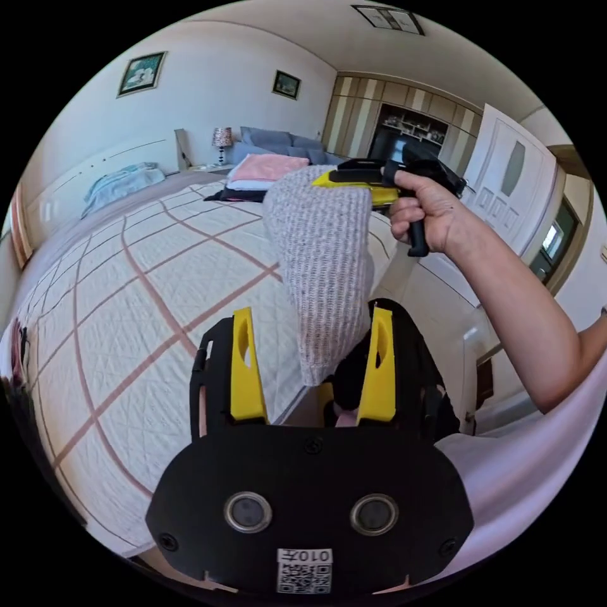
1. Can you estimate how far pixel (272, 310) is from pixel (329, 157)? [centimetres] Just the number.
397.5
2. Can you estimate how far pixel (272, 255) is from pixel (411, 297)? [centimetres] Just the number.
146.8
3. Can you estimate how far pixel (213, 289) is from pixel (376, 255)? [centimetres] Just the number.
43.9
